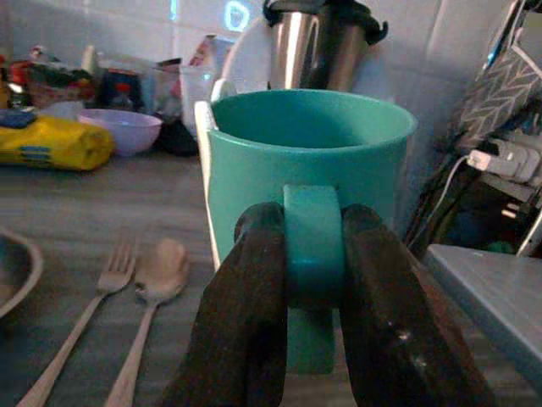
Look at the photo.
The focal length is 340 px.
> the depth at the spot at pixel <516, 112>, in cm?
60.8 centimeters
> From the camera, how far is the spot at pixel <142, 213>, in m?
0.401 meters
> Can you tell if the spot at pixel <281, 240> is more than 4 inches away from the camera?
no
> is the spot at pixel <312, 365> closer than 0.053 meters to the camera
no
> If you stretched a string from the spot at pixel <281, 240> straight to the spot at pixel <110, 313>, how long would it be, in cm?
21.7 centimeters
